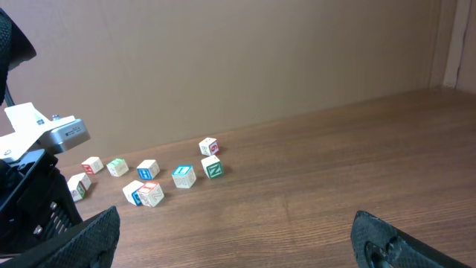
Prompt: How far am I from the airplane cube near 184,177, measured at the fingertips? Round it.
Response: 0.36 metres

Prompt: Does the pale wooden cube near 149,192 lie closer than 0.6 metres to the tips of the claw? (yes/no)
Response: yes

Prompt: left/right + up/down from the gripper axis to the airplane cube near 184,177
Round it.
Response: left by 0.10 metres / down by 0.18 metres

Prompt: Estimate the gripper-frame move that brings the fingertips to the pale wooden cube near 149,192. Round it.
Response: left by 0.15 metres / down by 0.19 metres / forward by 0.26 metres

